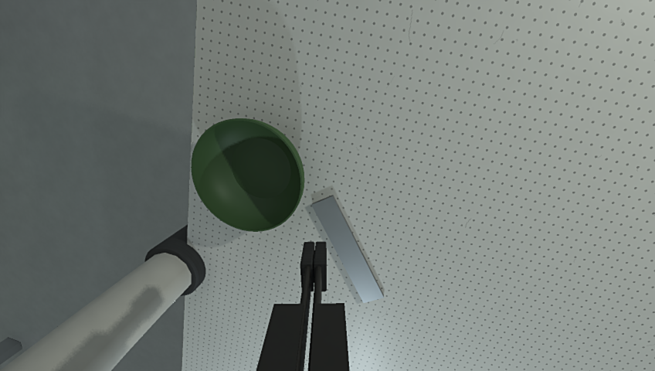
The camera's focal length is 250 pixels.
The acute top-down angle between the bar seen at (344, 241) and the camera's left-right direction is 63°.
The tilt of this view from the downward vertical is 21°.
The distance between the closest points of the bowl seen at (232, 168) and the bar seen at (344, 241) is 0.024 m.
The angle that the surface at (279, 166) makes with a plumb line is 90°.
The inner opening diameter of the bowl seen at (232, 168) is 0.127 m.
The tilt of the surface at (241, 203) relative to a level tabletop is 45°.
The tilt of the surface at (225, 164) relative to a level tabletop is 36°.
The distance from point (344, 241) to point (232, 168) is 0.174 m.
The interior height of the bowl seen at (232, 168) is 0.043 m.
